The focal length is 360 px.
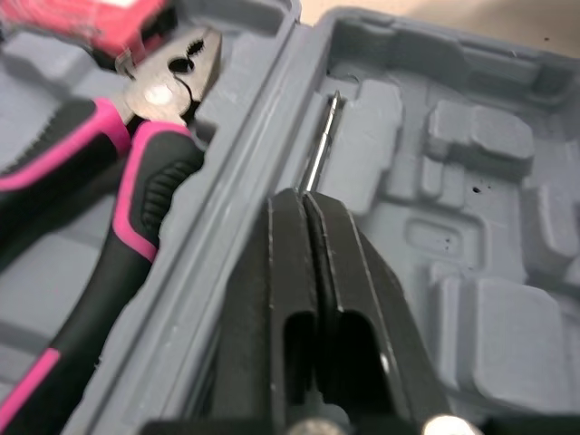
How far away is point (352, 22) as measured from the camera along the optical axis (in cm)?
14.4

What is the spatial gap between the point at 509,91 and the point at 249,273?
0.143 m

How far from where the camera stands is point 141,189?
9.5 cm

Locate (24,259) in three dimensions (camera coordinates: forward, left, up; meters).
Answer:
(0.096, 0.073, -0.012)

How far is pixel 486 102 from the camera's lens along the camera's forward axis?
0.151 m

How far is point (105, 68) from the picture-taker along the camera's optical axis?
0.126m

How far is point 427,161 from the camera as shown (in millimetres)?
122

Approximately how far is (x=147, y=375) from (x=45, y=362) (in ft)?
0.073

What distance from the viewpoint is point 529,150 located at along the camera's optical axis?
0.384 ft

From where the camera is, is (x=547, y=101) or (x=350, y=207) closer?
(x=350, y=207)

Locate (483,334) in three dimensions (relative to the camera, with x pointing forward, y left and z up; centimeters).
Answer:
(8.3, -4.6, -2.8)

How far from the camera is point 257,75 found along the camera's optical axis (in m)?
0.123

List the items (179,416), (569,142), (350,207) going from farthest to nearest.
(569,142) → (350,207) → (179,416)

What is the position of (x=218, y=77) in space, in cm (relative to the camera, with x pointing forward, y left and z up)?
(13.4, 2.7, 5.3)

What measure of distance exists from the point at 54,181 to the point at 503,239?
0.135m

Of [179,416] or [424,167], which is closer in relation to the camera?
[179,416]

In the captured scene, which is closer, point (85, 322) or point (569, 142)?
point (85, 322)

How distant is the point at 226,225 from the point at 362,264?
39mm

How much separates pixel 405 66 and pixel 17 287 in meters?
0.160

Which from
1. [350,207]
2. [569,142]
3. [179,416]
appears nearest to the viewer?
[179,416]

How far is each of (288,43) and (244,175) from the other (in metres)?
0.066

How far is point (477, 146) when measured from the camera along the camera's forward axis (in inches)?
4.58

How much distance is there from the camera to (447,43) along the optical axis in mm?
142
